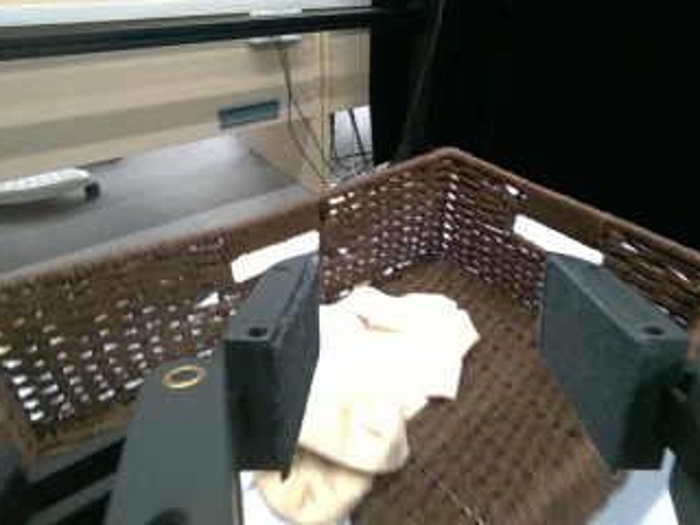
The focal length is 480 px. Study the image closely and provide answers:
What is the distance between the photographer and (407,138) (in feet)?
5.133

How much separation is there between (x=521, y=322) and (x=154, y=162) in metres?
2.051

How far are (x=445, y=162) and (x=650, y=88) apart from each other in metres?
1.022

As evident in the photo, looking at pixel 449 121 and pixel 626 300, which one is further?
pixel 449 121

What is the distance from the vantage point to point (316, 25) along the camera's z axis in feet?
4.110

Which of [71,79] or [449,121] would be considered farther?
[449,121]

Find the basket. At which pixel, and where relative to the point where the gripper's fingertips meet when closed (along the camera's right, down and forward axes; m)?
(82, 329), offset (-0.183, 0.034, 0.193)

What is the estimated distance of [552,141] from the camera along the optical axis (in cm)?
141.6

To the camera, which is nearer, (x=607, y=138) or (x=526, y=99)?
(x=607, y=138)

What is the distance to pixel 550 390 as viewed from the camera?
0.352 metres

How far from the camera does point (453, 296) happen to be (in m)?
0.442

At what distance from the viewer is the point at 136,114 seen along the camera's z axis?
1.396 m

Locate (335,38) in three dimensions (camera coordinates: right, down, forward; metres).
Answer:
(-0.046, -0.766, 1.625)

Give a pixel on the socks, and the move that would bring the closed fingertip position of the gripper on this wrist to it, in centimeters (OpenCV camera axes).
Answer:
[388,362], offset (1.2, 6.8, 24.8)

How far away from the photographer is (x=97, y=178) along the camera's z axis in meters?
2.004

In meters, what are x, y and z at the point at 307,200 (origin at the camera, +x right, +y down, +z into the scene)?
(-0.032, -0.048, 0.371)

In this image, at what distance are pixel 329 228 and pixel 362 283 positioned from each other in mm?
74

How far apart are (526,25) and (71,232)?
1626 millimetres

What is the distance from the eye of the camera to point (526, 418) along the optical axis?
1.089 feet
